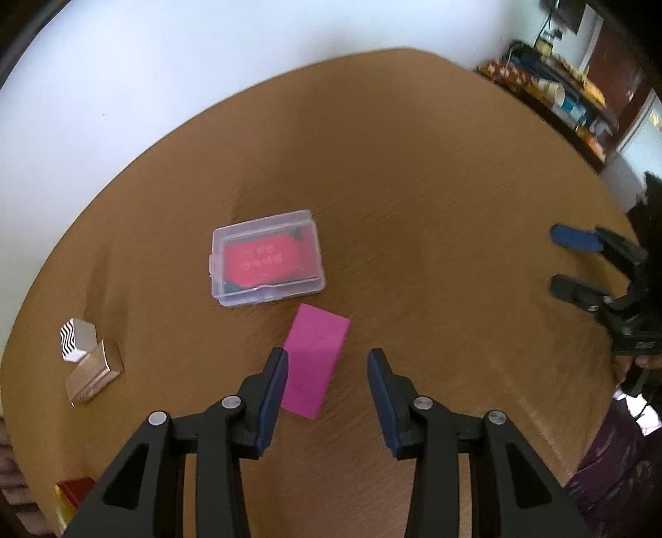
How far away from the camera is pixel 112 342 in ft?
0.533

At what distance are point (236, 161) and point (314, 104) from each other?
0.115 meters

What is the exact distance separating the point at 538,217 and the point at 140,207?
411 millimetres

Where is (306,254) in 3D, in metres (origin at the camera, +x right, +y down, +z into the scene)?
(-0.014, -0.019, 0.161)

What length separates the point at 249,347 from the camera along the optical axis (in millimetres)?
161

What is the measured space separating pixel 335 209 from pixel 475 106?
284 mm

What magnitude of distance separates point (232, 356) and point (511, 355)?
0.666 ft

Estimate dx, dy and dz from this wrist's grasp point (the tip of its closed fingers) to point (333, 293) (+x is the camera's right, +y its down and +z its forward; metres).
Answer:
(0.004, -0.028, 0.040)

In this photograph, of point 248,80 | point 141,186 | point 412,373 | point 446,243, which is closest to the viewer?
point 412,373

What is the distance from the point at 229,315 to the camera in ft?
0.552

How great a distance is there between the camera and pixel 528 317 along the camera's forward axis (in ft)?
0.525

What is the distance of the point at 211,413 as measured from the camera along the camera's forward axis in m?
0.067

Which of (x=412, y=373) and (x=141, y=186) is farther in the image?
(x=141, y=186)

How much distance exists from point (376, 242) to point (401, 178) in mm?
68

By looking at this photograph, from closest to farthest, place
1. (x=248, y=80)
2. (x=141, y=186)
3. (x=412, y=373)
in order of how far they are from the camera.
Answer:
(x=412, y=373) → (x=141, y=186) → (x=248, y=80)

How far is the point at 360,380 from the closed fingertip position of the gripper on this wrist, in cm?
3.9

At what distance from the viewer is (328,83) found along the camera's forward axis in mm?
256

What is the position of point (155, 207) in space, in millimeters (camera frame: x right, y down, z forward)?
(-170, -75, 203)

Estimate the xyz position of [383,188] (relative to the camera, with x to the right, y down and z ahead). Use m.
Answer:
(0.046, -0.078, 0.197)

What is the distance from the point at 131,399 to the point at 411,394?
0.688 ft

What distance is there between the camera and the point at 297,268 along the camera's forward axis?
15.9cm

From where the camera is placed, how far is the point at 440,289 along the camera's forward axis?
172 millimetres

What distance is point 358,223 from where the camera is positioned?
0.187m

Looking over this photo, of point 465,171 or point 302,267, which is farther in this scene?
point 465,171

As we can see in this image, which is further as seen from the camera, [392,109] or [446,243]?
[392,109]

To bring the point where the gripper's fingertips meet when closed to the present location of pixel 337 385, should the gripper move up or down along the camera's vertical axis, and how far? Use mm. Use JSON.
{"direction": "down", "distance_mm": 29}

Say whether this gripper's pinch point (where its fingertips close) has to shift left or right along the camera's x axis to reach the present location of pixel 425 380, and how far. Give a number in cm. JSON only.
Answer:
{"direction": "right", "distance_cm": 6.4}
